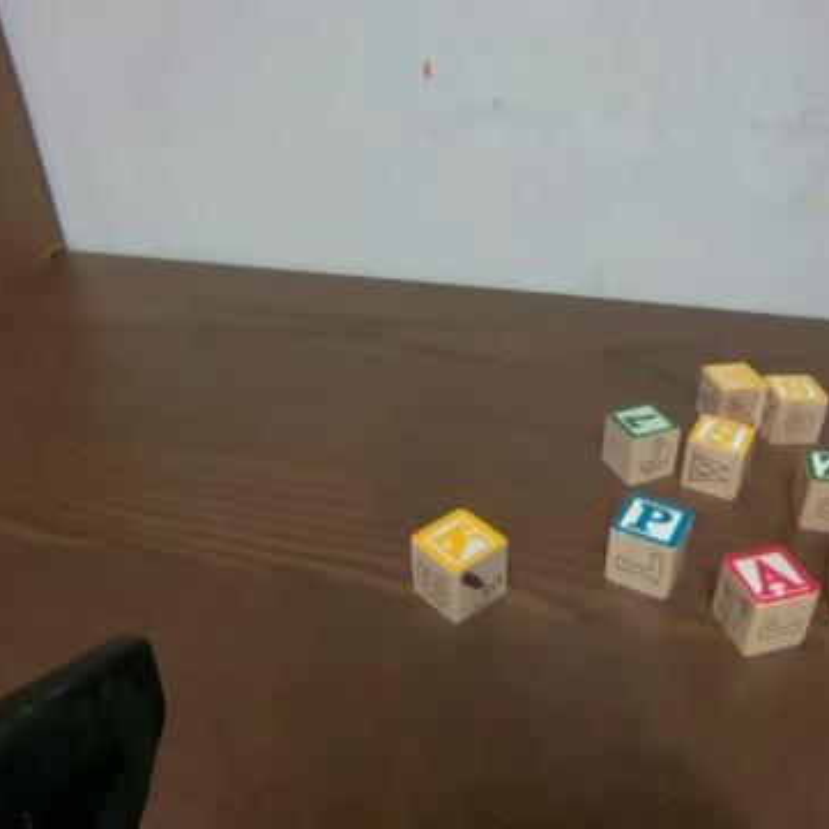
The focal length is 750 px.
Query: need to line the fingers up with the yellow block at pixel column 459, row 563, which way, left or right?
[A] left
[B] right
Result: A
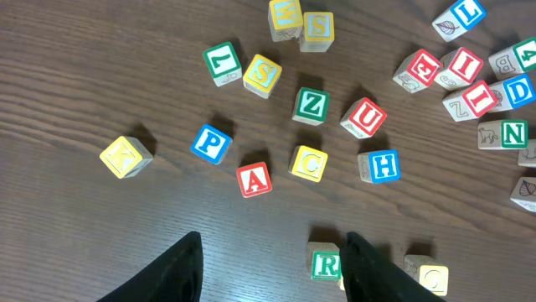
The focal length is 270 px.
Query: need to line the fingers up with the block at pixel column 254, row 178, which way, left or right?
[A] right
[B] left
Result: B
